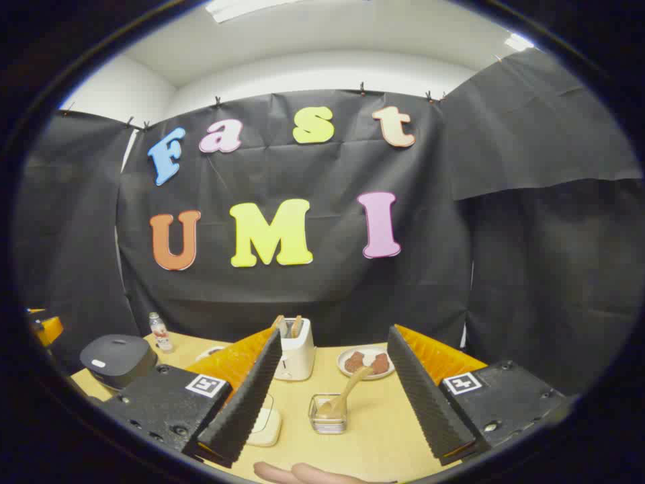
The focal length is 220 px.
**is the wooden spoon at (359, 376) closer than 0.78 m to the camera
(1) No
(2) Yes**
2

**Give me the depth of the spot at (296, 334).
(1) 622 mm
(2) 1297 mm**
1

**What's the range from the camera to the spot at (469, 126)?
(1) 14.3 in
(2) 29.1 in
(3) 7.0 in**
2

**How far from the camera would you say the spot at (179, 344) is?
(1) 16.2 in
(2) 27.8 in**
2

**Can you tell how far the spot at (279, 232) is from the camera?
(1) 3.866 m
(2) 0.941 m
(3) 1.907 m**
2

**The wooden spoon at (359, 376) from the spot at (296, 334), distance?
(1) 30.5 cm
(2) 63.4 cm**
1

